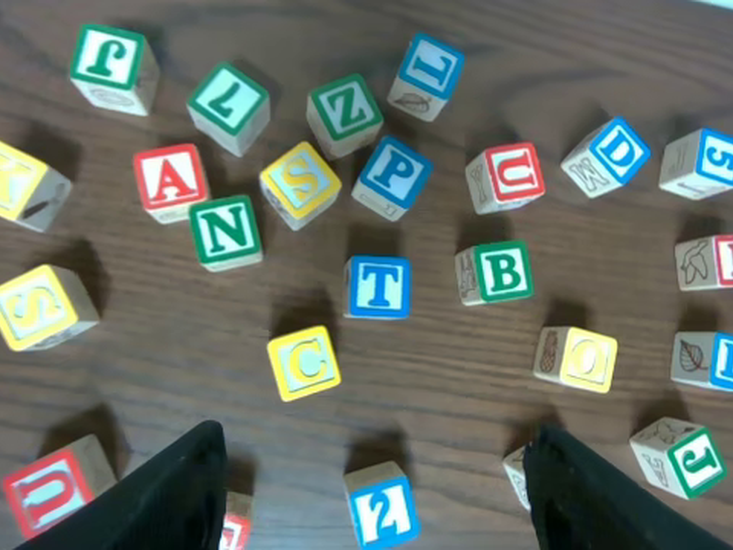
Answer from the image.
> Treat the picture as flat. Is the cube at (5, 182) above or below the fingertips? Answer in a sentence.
The cube at (5, 182) appears above the fingertips in the picture.
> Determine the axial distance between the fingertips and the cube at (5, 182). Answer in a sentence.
The fingertips would come level with the cube at (5, 182) after a forward move of 5.8 in.
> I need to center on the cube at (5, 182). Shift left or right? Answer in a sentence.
Aligning the TCP with the cube at (5, 182) requires a shift to the left.
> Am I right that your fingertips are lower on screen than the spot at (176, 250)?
Yes.
